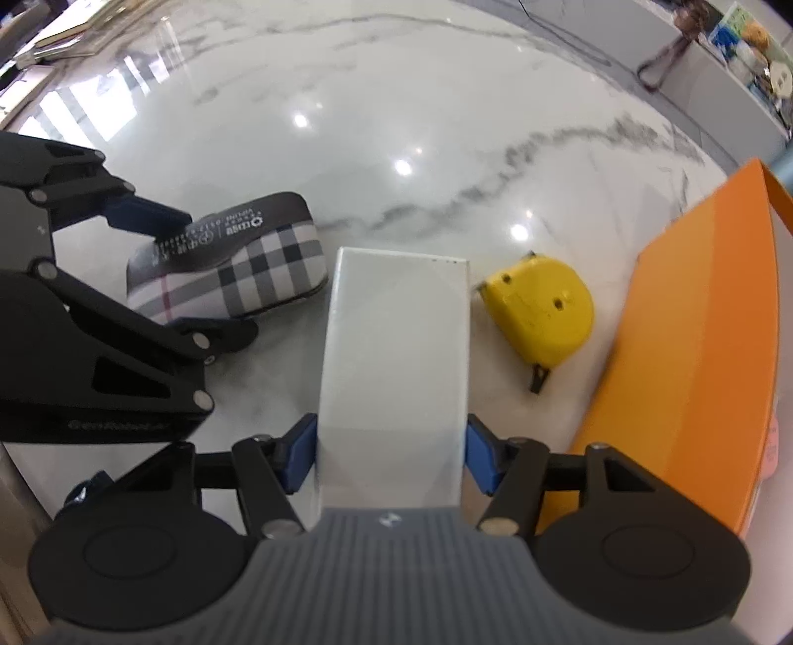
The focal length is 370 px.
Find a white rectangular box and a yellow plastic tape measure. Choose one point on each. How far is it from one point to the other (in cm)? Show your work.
White rectangular box: at (397, 357), depth ≈ 13.4 cm
Yellow plastic tape measure: at (540, 308), depth ≈ 16.9 cm
Offset in the image plane ≈ 7.3 cm
Depth offset = 16.9 - 13.4 = 3.5 cm
Total distance = √(offset in the image plane² + depth offset²) = √(7.3² + 3.5²) = 8.1 cm
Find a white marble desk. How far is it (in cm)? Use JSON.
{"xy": [397, 124], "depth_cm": 21.9}
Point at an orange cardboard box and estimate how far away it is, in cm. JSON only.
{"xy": [694, 323], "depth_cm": 11.7}
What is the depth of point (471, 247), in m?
0.20
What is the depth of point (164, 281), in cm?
15.6
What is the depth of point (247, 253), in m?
0.16
